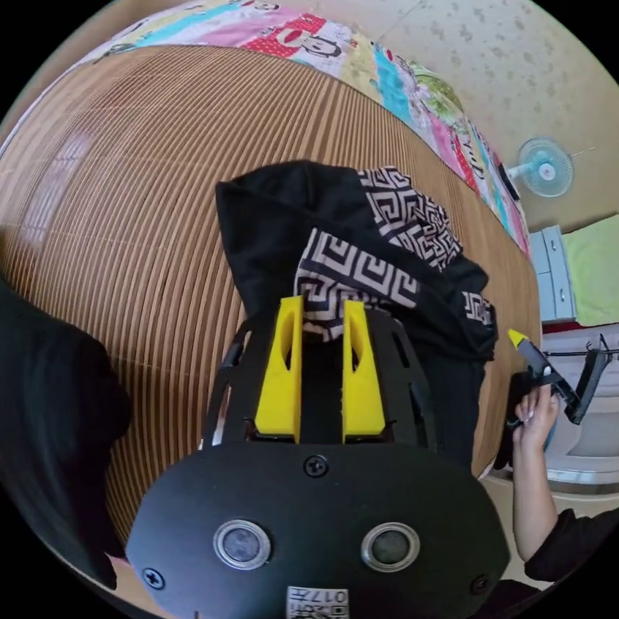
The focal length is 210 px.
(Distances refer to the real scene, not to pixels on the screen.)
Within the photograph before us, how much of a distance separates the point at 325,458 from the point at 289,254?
0.482ft

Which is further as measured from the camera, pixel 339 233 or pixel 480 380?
pixel 480 380

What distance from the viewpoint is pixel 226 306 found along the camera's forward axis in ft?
0.515

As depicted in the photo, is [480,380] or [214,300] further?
[480,380]

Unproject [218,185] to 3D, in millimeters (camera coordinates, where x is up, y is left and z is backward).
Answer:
(104, 79, -148)

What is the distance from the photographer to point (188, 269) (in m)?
0.147

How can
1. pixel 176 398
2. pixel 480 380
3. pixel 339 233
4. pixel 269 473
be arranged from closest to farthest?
pixel 269 473 → pixel 176 398 → pixel 339 233 → pixel 480 380

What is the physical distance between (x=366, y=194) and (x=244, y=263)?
15.3cm

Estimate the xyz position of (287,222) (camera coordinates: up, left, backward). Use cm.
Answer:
(7.4, 2.0, -16.8)

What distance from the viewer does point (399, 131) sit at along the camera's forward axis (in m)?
0.290

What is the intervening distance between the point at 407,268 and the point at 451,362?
0.539ft

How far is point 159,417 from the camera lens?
0.127 metres

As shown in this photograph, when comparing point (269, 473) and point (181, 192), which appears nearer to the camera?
point (269, 473)

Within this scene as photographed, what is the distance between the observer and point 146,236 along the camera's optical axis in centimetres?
13.5

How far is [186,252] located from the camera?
0.147 m

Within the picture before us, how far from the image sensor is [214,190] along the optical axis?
158mm

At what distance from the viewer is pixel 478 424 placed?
0.313m

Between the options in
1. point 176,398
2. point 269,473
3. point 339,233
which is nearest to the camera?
point 269,473

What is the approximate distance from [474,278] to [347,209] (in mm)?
280

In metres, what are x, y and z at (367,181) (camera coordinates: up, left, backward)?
(0.148, -0.065, -0.205)

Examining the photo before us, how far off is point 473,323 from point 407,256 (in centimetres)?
18.4

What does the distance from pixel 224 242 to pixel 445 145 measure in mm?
683

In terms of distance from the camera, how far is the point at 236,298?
160 millimetres
